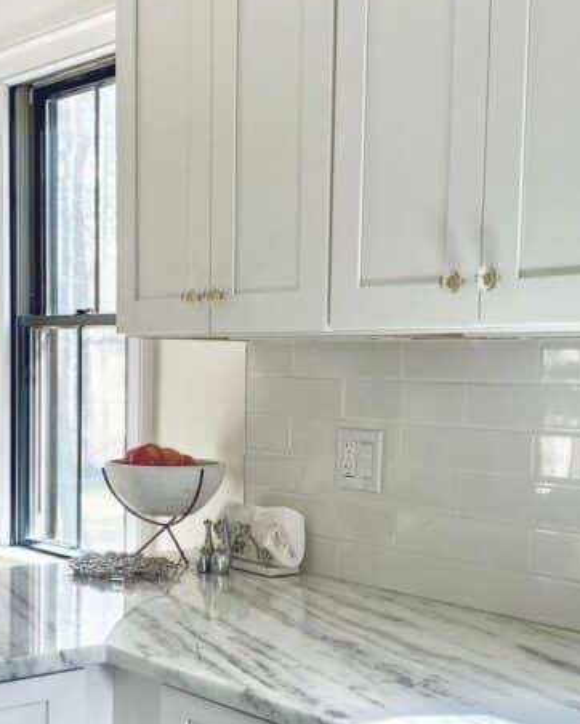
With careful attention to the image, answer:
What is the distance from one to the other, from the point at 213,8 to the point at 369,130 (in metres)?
0.46

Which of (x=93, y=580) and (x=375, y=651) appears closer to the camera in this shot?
(x=375, y=651)

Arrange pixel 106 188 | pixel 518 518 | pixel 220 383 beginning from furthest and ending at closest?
pixel 106 188 > pixel 220 383 > pixel 518 518

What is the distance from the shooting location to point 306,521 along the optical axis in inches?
92.5

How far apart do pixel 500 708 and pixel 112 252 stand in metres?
2.08

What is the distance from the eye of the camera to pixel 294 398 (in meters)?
2.39

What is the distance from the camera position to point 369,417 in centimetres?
223

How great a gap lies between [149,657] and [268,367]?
0.91 meters

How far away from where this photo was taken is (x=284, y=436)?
7.92 ft

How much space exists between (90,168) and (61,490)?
0.90 m

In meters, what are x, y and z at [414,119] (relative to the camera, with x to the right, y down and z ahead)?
(0.17, -0.33, 1.73)

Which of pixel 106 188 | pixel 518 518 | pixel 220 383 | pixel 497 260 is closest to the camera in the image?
pixel 497 260

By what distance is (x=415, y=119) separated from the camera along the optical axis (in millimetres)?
1730

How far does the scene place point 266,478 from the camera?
2450 mm

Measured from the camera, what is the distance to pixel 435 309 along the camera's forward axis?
168cm

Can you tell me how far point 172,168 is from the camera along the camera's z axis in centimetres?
216

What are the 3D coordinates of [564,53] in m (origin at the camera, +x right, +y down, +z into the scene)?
(0.33, -0.37, 1.54)

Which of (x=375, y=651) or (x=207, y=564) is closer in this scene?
(x=375, y=651)

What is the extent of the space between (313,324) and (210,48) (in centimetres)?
54

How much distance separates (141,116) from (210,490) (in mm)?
714

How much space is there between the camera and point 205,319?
2086mm

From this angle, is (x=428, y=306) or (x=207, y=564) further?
(x=207, y=564)

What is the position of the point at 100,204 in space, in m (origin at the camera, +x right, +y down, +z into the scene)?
(-0.51, -0.42, 3.28)
